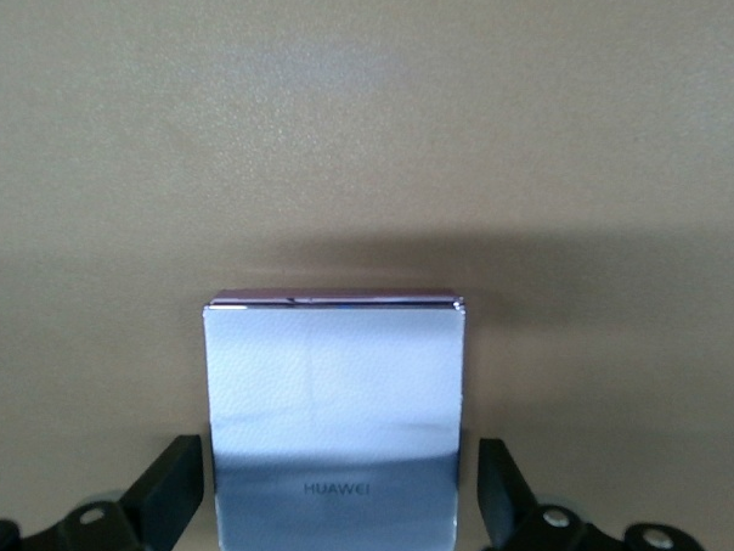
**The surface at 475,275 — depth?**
Approximately 5.6 in.

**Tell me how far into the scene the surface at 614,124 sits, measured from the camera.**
Approximately 5.3 in.

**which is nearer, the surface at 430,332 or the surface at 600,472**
The surface at 430,332.

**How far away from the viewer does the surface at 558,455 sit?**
Approximately 5.9 in.

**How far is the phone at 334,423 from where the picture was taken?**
Approximately 5.2 in.

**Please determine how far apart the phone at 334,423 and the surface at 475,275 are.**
Approximately 2.4 in.

